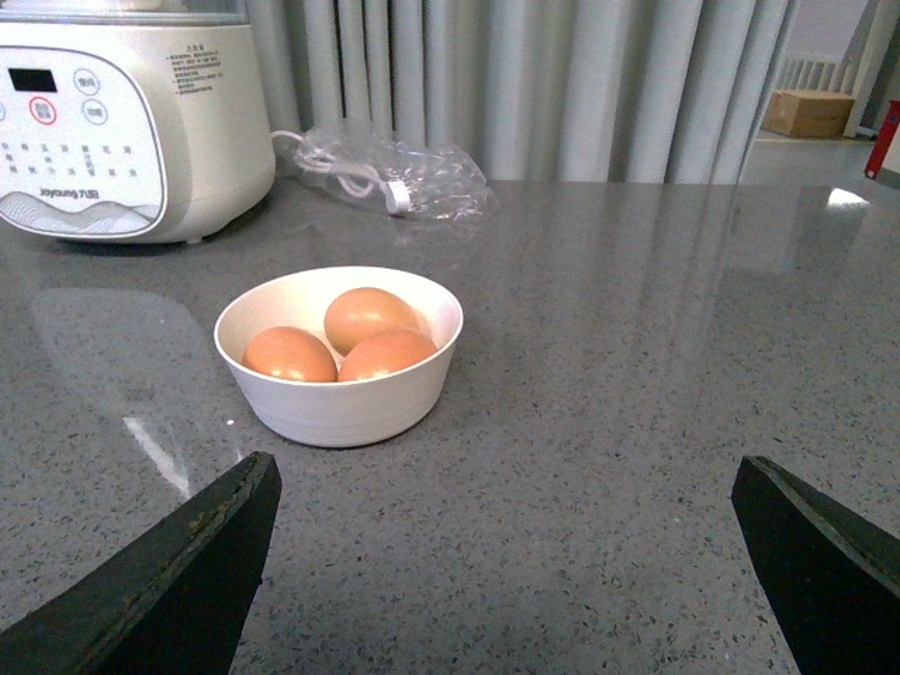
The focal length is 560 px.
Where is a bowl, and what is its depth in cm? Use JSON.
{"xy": [363, 411], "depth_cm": 23.8}
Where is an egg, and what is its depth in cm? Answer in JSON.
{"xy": [286, 352], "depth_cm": 25.3}
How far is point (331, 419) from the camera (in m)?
0.238
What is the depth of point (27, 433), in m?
0.266
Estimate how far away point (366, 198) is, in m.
0.587
